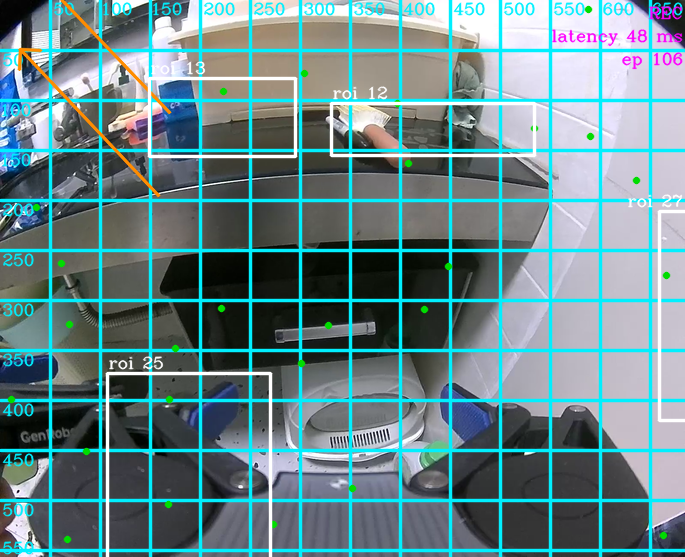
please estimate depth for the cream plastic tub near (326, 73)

About 0.339 m

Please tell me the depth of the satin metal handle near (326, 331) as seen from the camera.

About 0.451 m

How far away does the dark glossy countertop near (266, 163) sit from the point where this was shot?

About 0.257 m

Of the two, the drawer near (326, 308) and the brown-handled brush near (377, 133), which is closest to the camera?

The brown-handled brush

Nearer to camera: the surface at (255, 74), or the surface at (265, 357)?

The surface at (255, 74)

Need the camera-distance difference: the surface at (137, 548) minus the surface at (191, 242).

About -0.239 m

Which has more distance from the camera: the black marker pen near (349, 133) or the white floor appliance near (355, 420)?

The white floor appliance

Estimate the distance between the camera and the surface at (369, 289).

About 0.444 m

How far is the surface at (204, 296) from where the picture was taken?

About 0.412 m

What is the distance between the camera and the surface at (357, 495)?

About 0.053 m

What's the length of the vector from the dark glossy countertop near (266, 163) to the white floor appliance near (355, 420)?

About 0.578 m

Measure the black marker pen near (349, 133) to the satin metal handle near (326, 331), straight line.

About 0.267 m

